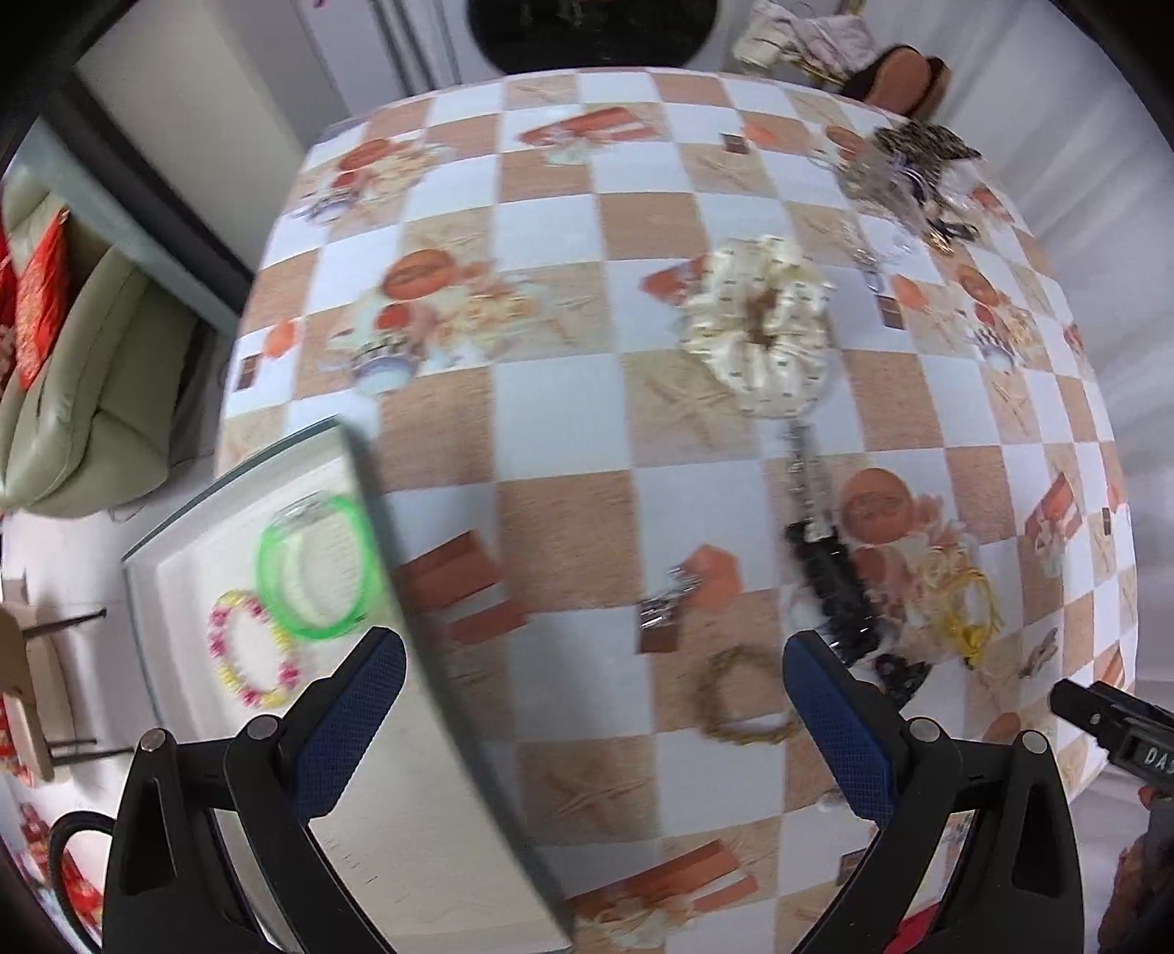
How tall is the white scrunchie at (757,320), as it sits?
roughly 4.6 centimeters
